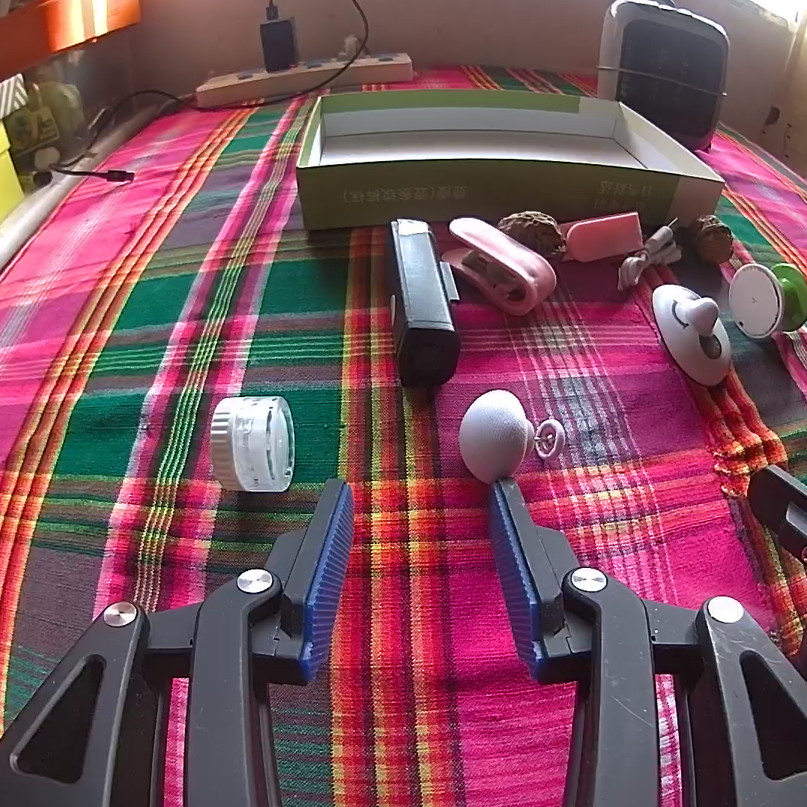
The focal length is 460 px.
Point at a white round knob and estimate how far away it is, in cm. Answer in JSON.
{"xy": [497, 431], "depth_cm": 11.8}
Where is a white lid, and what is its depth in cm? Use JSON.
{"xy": [253, 443], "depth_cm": 11.4}
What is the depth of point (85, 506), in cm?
12.1
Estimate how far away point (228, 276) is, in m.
0.199
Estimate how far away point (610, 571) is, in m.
0.111
